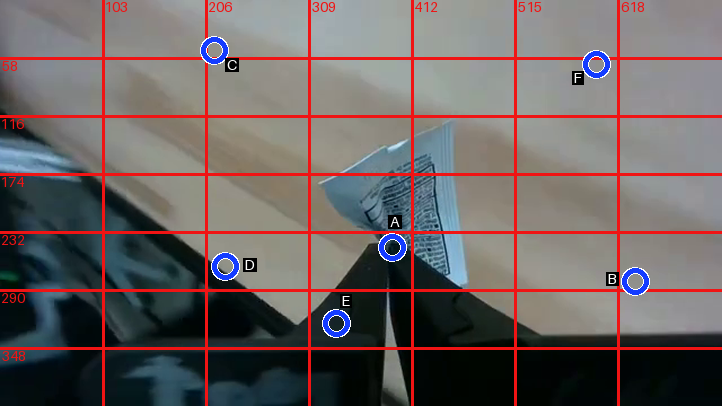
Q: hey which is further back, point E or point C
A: That would be point C.
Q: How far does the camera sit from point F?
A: Close to 10.6 centimeters.
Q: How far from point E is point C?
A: Around 16.3 centimeters, point to point.
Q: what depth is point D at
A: 22.7 centimeters, roughly.
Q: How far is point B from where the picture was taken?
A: Roughly 11.8 centimeters.
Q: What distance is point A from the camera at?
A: 10.3 centimeters.
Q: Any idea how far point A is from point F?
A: Somewhere around 8.0 centimeters.
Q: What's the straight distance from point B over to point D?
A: 20.5 centimeters
